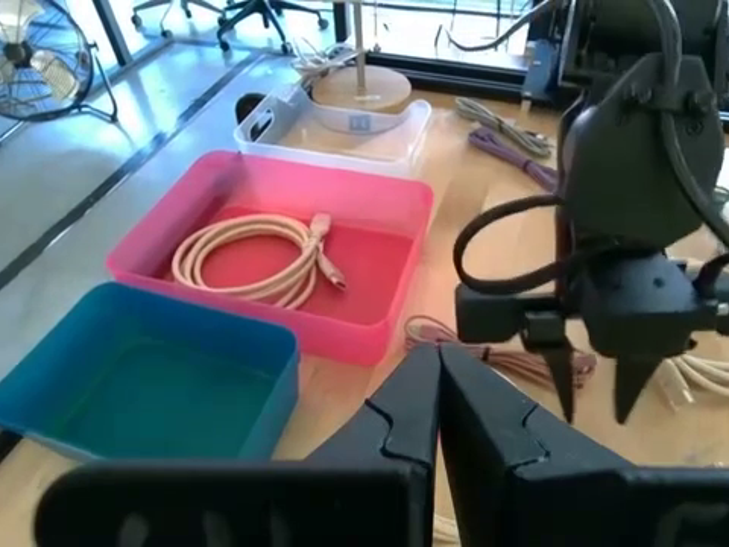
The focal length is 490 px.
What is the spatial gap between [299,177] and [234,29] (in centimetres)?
314.2

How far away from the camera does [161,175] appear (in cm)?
214.0

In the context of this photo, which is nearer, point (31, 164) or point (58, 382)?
point (58, 382)

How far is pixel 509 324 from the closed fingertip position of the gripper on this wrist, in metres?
0.205

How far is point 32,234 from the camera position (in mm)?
1896

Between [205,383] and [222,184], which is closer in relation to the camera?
[205,383]

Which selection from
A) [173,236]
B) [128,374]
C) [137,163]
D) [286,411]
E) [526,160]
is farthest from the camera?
[137,163]

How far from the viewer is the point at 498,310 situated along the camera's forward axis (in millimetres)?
298

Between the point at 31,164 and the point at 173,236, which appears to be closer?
the point at 173,236

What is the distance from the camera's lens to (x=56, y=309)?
1.637 metres

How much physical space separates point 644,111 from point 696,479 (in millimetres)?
202

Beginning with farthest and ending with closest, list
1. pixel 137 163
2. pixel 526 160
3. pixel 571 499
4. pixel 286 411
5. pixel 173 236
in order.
1. pixel 137 163
2. pixel 526 160
3. pixel 173 236
4. pixel 286 411
5. pixel 571 499

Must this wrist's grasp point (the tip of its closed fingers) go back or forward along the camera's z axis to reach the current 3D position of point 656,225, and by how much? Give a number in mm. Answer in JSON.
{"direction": "forward", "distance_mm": 98}

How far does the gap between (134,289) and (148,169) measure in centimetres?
197.0

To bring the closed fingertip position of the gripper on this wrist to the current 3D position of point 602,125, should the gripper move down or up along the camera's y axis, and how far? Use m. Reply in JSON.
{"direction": "up", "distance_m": 0.081}

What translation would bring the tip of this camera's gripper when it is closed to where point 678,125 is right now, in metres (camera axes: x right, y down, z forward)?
(0.114, -0.081, 0.086)

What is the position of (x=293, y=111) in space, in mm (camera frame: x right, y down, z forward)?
(-94, -216, 664)

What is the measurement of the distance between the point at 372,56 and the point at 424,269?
460 mm

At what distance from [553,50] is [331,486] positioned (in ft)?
2.897

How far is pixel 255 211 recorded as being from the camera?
1.845 feet

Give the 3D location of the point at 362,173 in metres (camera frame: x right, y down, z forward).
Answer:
(-0.002, -0.100, 0.496)

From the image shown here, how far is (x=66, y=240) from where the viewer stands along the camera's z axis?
187.0 centimetres

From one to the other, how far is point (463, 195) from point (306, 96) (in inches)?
10.63

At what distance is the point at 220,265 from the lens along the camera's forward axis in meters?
0.506

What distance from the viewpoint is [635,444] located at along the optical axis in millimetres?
360

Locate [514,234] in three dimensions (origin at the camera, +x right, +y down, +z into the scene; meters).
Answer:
(0.162, -0.042, 0.526)

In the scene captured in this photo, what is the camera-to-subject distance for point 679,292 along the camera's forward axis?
0.233m
